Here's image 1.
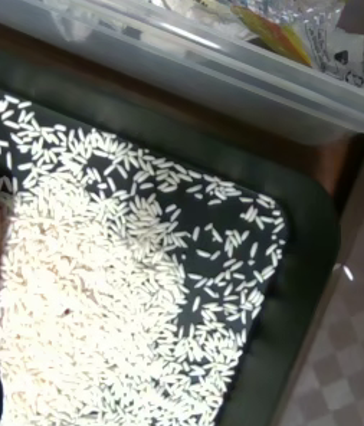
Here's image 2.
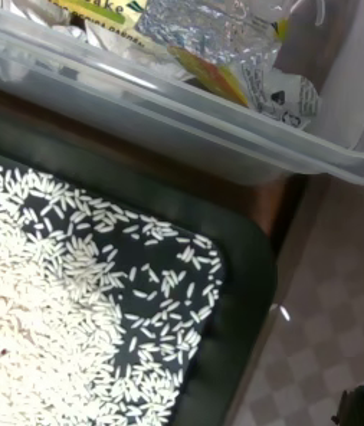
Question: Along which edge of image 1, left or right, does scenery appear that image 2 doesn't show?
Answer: Left.

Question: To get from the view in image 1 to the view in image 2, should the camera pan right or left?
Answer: Right.

